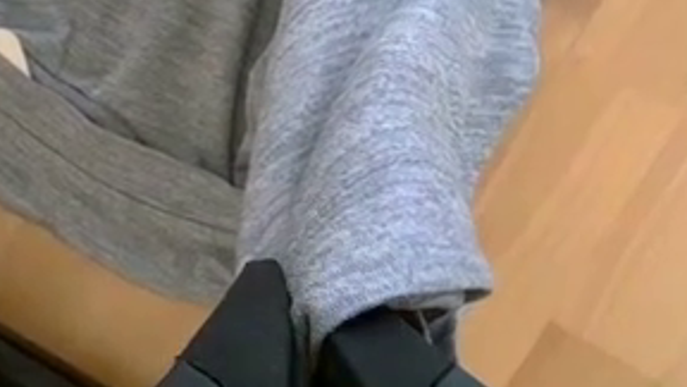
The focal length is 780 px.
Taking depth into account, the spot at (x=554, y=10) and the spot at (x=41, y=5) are 18 centimetres apart.
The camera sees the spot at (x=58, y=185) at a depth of 27 centimetres.
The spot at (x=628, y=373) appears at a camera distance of 31 centimetres.
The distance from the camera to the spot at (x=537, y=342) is 31 centimetres.
